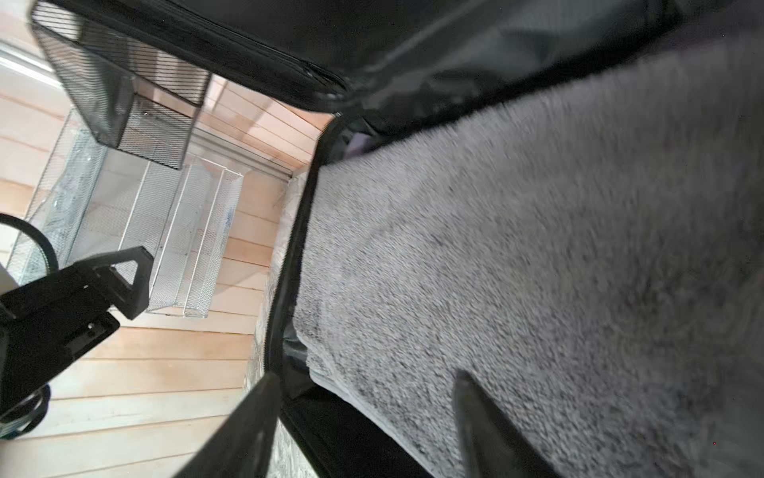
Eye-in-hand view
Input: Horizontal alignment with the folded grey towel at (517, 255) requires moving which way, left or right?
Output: Right.
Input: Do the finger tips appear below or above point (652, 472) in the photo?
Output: Above.
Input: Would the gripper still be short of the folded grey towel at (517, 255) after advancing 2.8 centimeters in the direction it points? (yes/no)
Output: Yes.
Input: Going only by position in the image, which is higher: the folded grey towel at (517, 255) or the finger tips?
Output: The folded grey towel at (517, 255).
